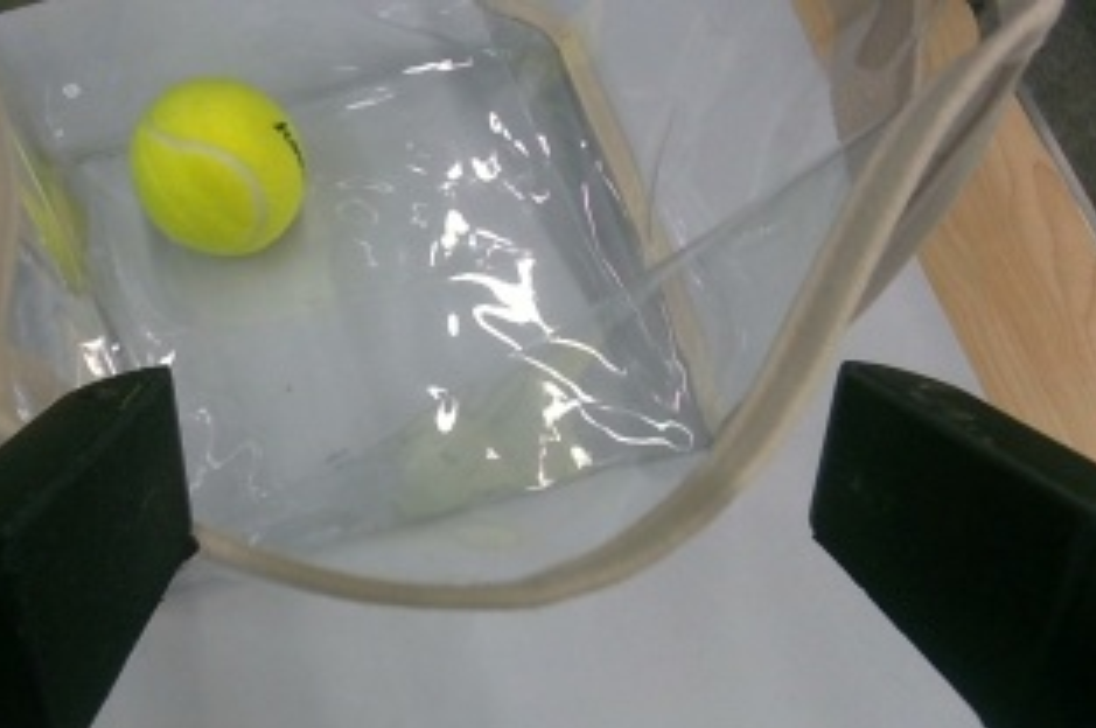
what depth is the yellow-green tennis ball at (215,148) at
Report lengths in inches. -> 11.2 inches or so.
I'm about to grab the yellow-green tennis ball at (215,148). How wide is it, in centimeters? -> Around 6.5 centimeters, I'd say.
